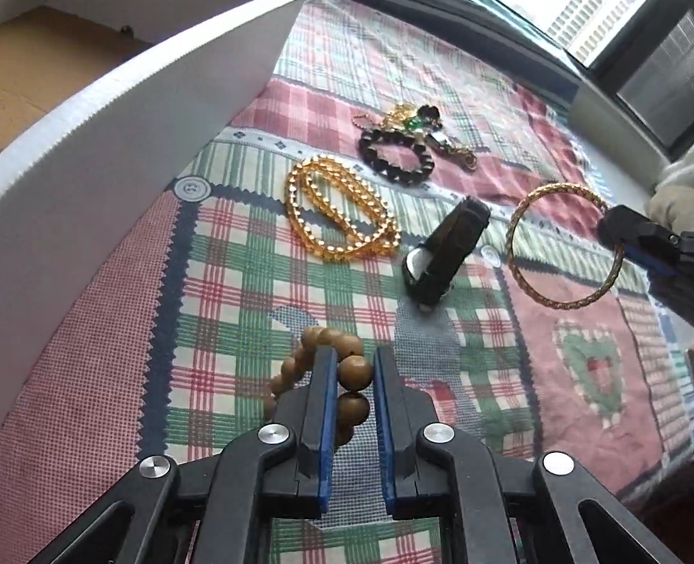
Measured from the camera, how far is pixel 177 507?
0.198ft

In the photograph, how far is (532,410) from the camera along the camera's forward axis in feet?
0.807

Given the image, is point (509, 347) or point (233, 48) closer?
point (233, 48)

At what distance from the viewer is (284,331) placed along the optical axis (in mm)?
203

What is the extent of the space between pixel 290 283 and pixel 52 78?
25.1cm

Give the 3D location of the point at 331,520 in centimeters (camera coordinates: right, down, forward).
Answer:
(-0.7, 11.0, 15.5)

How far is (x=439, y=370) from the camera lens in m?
0.234

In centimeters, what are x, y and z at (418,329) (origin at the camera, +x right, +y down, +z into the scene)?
(4.5, 3.0, 24.1)

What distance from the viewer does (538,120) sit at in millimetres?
604

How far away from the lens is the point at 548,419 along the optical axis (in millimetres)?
248

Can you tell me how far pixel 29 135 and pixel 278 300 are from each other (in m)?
0.152

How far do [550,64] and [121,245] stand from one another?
0.840 metres

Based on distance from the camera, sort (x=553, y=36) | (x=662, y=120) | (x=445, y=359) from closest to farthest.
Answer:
1. (x=445, y=359)
2. (x=553, y=36)
3. (x=662, y=120)

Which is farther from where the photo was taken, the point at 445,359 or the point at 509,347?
the point at 509,347

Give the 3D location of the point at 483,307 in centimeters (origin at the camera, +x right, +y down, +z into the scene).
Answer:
(10.1, 2.0, 27.7)

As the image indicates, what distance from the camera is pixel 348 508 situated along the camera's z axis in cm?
16.2

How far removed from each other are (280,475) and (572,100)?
0.942 m

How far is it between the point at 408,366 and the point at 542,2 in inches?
35.91

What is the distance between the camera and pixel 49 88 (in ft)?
0.658

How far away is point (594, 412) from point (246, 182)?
0.333m

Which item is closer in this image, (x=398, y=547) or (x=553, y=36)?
(x=398, y=547)

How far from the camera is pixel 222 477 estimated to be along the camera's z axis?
2.51 inches

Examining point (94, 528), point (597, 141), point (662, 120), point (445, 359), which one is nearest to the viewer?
point (94, 528)
